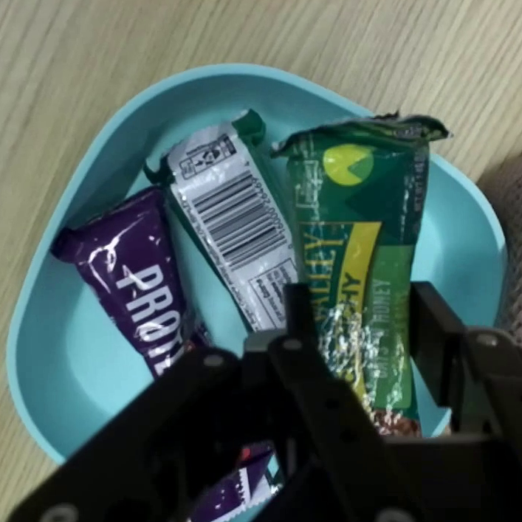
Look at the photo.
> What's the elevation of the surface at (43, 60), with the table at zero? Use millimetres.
0 mm
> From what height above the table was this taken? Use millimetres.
231 mm
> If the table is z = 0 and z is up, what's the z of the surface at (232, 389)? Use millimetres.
125 mm
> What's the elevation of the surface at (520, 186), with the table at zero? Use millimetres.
19 mm
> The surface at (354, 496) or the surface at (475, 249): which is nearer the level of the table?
The surface at (475, 249)
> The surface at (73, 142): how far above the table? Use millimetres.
0 mm
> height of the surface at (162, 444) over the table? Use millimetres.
144 mm
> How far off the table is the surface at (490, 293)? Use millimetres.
26 mm
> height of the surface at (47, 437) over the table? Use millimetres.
28 mm
